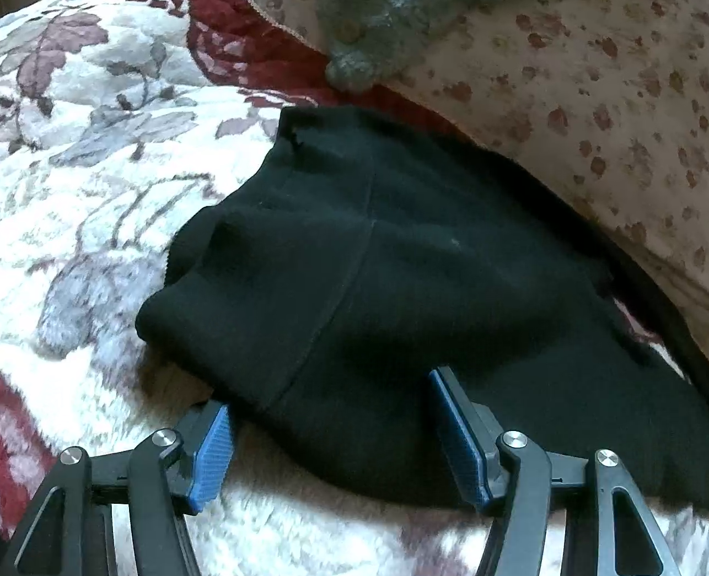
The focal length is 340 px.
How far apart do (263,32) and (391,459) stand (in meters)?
0.46

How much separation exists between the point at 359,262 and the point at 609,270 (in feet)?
0.80

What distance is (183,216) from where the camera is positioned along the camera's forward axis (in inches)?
6.28

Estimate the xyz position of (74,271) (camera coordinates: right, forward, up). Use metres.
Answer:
(-0.138, 0.126, 0.009)

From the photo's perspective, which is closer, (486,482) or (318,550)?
(486,482)

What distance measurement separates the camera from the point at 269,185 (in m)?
0.17

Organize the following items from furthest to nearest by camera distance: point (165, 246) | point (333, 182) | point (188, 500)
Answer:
point (333, 182) → point (165, 246) → point (188, 500)

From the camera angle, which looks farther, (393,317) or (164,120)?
(164,120)

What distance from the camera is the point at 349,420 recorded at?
0.339ft

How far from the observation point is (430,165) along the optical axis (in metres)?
0.23

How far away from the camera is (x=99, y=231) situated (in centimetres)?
14.3

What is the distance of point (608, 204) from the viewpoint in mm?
299

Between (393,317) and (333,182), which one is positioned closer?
(393,317)

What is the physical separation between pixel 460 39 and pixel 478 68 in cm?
4.2

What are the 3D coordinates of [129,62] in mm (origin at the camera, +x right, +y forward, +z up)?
(-224, 229, 231)

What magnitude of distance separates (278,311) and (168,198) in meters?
0.12

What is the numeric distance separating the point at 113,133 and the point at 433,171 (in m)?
0.26

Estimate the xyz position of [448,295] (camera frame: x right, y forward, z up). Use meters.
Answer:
(0.037, 0.131, -0.003)

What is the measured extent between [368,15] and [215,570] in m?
0.46

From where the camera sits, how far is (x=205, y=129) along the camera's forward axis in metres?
0.23

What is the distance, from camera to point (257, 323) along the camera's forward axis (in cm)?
10.4

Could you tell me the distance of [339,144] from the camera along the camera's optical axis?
20.5cm

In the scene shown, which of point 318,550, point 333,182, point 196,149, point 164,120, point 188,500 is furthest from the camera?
point 164,120
